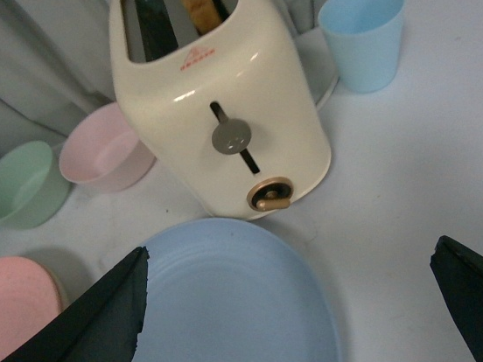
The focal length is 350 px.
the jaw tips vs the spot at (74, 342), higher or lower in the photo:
Higher.
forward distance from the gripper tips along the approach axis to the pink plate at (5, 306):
16.5 cm.
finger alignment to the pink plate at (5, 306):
Left: 26.2 cm; down: 23.4 cm.
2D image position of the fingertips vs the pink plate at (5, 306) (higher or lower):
Higher.
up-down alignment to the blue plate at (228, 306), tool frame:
Down: 16.6 cm.
